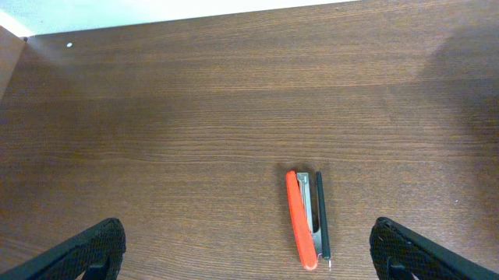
I'm aiming for the stapler @ (x=306, y=219): left or right from here?
A) left
B) right
B) right
depth from camera for the stapler @ (x=306, y=219)
A) 0.569 m
B) 0.393 m
C) 0.271 m
C) 0.271 m
